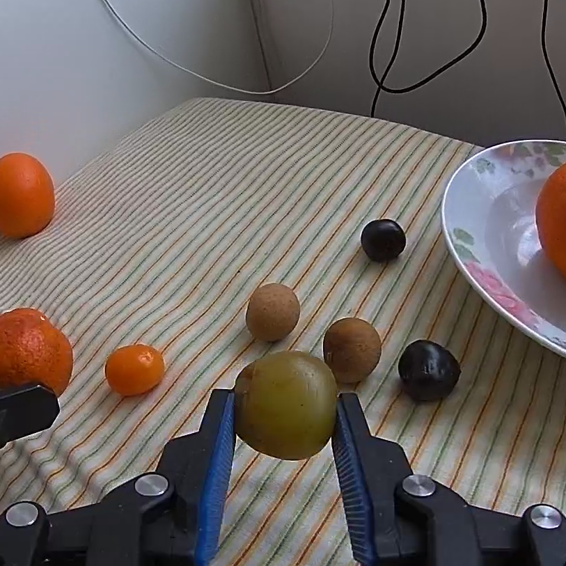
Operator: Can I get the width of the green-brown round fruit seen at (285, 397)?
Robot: about 1.1 inches
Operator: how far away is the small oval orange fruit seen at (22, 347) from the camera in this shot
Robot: about 5.2 inches
